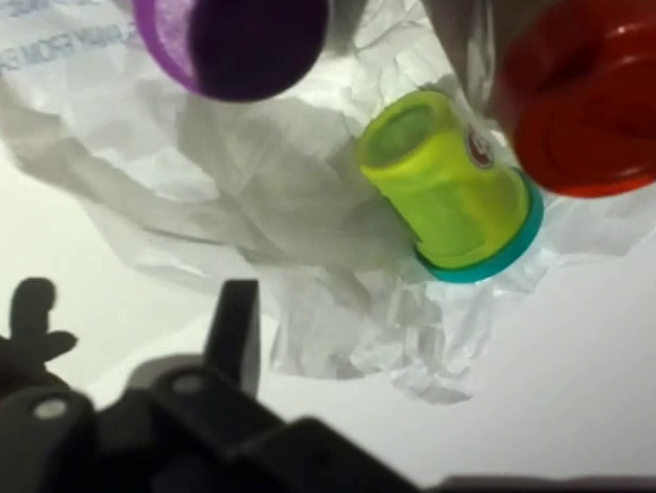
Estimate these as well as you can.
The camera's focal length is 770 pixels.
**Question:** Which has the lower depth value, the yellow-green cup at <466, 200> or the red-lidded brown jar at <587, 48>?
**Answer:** The red-lidded brown jar is nearer.

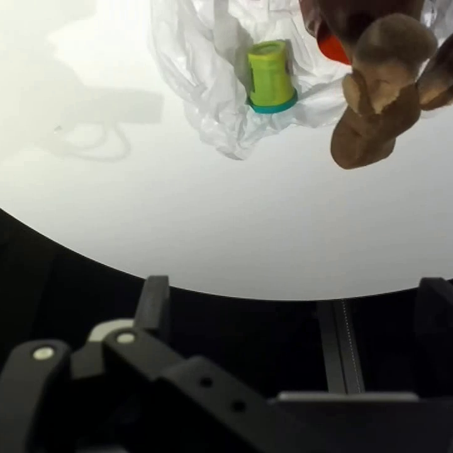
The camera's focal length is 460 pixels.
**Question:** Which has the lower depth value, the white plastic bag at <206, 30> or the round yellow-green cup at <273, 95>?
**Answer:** The white plastic bag is nearer.

